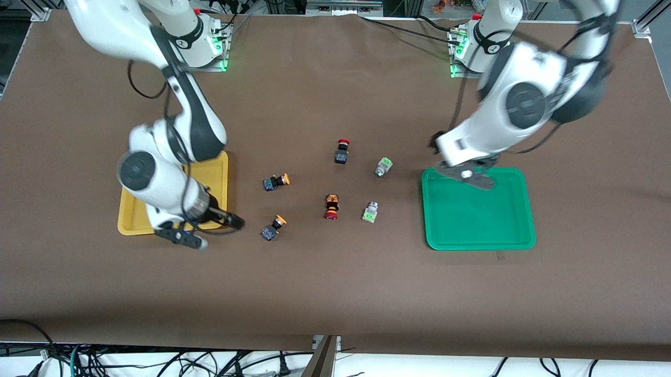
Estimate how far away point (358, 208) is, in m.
1.083
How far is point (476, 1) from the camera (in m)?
2.172
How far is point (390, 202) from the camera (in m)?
1.095
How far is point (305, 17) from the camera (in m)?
1.320
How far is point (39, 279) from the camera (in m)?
1.016
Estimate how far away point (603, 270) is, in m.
1.027
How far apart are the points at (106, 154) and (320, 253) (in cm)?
79.2
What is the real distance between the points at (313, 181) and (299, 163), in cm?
7.8
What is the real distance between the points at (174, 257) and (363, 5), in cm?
191.2
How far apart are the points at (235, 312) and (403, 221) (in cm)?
57.0
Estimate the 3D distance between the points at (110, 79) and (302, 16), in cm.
74.4
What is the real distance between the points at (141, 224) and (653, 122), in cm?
175.1
